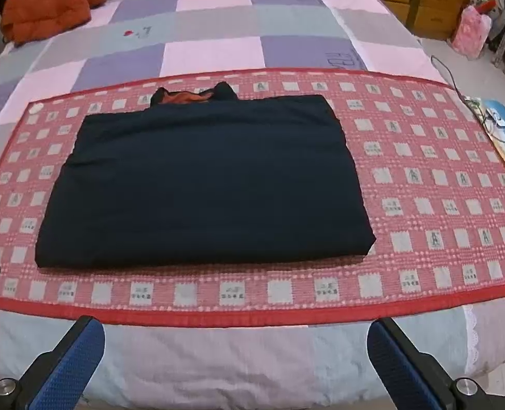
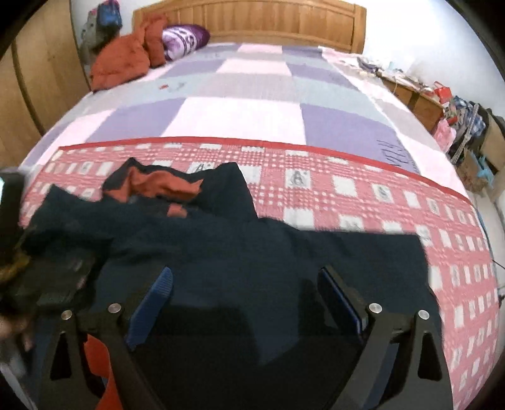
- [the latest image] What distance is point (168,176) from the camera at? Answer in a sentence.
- I'd estimate 10.3 inches.
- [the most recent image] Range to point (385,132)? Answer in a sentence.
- Its depth is about 16.8 inches.
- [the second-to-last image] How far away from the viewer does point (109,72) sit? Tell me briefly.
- 37.5 inches.
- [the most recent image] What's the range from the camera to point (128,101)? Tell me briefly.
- Somewhere near 22.4 inches.
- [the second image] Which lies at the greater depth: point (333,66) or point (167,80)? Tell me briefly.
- point (333,66)
